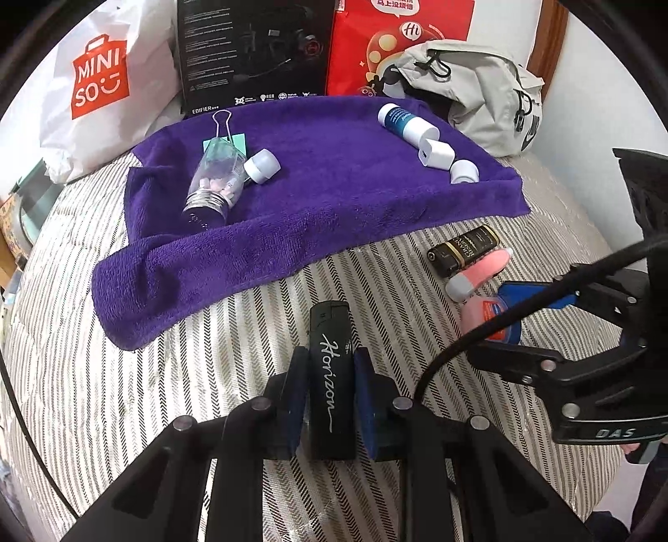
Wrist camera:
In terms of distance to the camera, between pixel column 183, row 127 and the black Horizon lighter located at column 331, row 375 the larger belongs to pixel column 183, row 127.
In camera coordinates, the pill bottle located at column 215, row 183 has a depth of 5.8 in.
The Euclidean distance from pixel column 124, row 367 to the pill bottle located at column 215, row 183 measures 5.2 in.
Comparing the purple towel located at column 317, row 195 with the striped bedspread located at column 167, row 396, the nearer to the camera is the striped bedspread.
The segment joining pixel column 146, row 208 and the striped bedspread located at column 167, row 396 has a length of 4.5 in.
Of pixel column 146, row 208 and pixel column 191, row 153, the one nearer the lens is pixel column 146, row 208.
